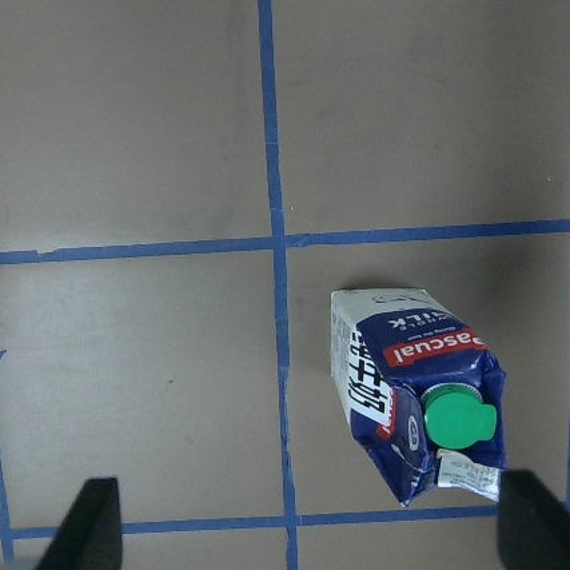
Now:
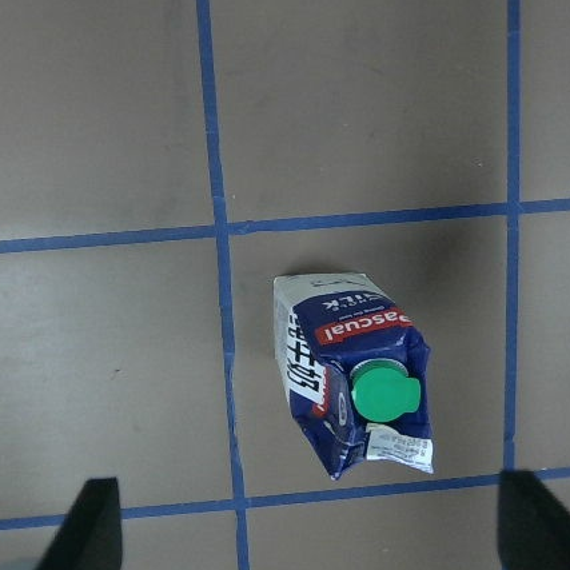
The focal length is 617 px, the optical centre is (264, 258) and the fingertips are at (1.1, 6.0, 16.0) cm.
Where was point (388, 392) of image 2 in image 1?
[463, 418]
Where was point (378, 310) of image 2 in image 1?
[449, 331]
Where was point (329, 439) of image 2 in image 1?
[396, 463]
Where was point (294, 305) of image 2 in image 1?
[357, 322]
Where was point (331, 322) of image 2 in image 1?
[400, 342]
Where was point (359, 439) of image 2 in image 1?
[431, 466]
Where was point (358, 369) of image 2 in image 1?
[430, 392]
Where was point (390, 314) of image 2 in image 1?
[462, 335]
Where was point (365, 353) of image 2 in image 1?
[437, 376]
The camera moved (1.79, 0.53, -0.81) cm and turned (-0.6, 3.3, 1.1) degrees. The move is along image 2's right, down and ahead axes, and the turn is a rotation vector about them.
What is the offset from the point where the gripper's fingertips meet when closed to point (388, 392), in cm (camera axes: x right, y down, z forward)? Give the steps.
Match in image 1: (463, 418)
Lens distortion: small
With the camera's turn undone = (463, 418) rotated by (0.6, -3.3, -1.1) degrees = (427, 405)
Shift in x = 427 - 388 = 39 px
Pixels from centre = 427 - 264 = 163 px
Depth = (focal length * move right - pixels from centre * move ahead) / shift = (617 * 1.79 - 163 * (-0.81)) / 39 = (1104.43 - (-132.03)) / 39 = 1236.46 / 39 = 31.7 cm
Right of the camera = (x - centre x) * depth / focal length = (388 - 264) * 31.7 / 617 = 6.4 cm
Down from the camera = (y - centre y) * depth / focal length = (392 - 258) * 31.7 / 617 = 6.9 cm
From the fingertips = (right, down, depth) - fingertips = (6.4, 6.9, 31.7) - (1.1, 6.0, 16.0) = (5.3, 0.9, 15.7) cm
Between the fingers? no
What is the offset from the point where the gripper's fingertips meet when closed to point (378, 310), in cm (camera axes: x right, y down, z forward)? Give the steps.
Match in image 1: (449, 331)
Lens distortion: small
With the camera's turn undone = (449, 331) rotated by (0.6, -3.3, -1.1) degrees = (412, 320)
Shift in x = 412 - 378 = 34 px
Pixels from centre = 412 - 264 = 148 px
Depth = (focal length * move right - pixels from centre * move ahead) / shift = (617 * 1.79 - 148 * (-0.81)) / 34 = (1104.43 - (-119.88)) / 34 = 1224.31 / 34 = 36.0 cm
Right of the camera = (x - centre x) * depth / focal length = (378 - 264) * 36.0 / 617 = 6.7 cm
Down from the camera = (y - centre y) * depth / focal length = (310 - 258) * 36.0 / 617 = 3.0 cm
From the fingertips = (right, down, depth) - fingertips = (6.7, 3.0, 36.0) - (1.1, 6.0, 16.0) = (5.6, -3.0, 20.0) cm
Between the fingers? no
